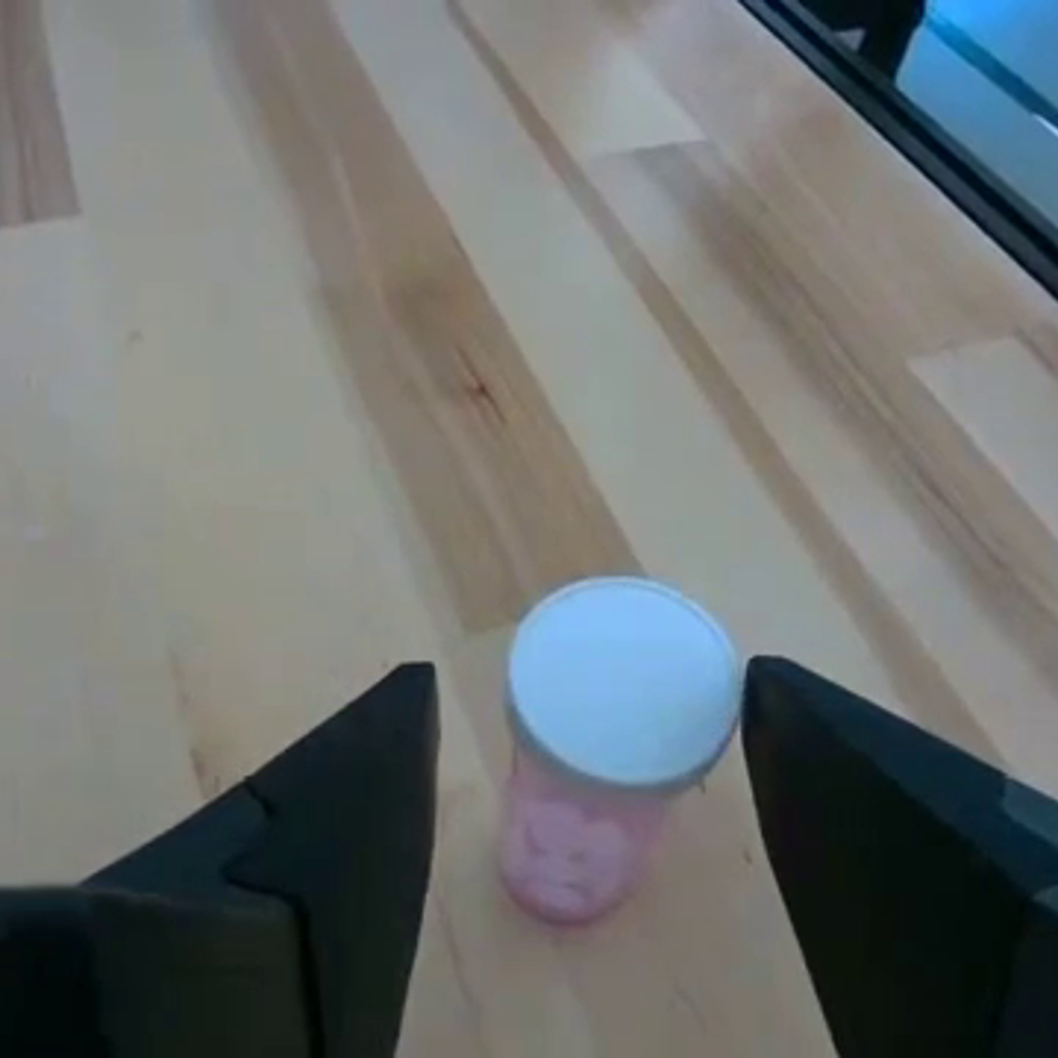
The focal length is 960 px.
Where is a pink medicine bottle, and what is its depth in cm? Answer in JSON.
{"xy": [621, 662], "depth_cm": 10.7}
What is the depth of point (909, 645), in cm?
18.3
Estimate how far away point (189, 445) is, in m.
0.202
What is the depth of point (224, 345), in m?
0.221
